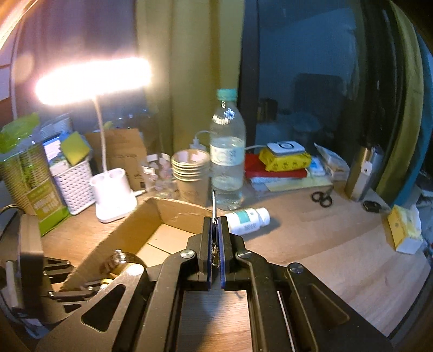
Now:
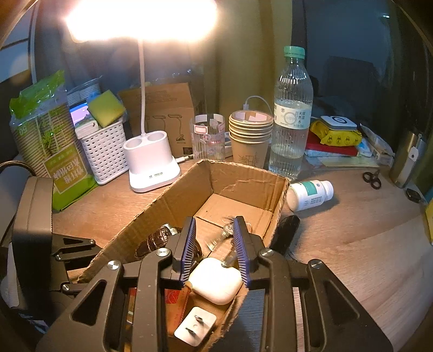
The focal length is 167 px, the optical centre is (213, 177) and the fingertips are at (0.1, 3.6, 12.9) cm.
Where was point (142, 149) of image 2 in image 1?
[105, 185]
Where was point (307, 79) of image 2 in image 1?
[238, 118]
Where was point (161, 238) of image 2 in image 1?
[115, 260]
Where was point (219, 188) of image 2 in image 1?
[166, 219]
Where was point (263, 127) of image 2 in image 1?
[200, 167]
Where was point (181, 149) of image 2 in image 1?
[139, 184]
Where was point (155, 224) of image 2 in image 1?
[113, 249]
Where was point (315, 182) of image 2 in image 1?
[249, 211]
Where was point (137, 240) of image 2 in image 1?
[100, 261]
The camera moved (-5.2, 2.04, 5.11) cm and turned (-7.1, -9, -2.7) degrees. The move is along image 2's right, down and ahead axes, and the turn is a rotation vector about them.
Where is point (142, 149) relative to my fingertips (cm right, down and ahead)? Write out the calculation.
In image 1: (105, 185)
Lens distortion: too large to triangulate
Depth ≈ 28.8 cm
Right of the camera ≈ -13.2 cm
Down from the camera ≈ -5.1 cm
Offset = (right, down, depth) - fingertips = (-13.2, -5.1, 28.8) - (0.1, 3.6, 12.9) = (-13.3, -8.7, 15.9) cm
Between the fingers? no
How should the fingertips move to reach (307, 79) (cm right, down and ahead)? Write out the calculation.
In image 1: (238, 118)
Lens distortion: too large to triangulate
Depth ≈ 18.5 cm
Right of the camera ≈ 13.7 cm
Down from the camera ≈ -14.2 cm
Offset = (right, down, depth) - fingertips = (13.7, -14.2, 18.5) - (0.1, 3.6, 12.9) = (13.6, -17.8, 5.6) cm
Between the fingers? no
